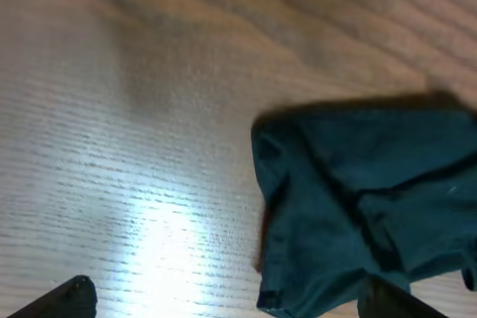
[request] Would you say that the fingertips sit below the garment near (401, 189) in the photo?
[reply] yes
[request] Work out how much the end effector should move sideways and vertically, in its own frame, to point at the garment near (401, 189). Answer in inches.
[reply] right 4.4 inches, down 0.9 inches
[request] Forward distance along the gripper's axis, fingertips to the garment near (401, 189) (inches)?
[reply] 4.2 inches
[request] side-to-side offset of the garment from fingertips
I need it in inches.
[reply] right 4.4 inches
